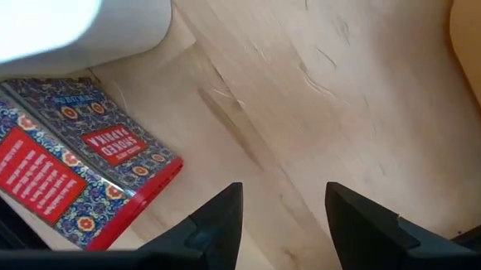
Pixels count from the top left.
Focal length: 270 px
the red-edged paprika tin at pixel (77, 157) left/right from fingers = 9 centimetres to the left
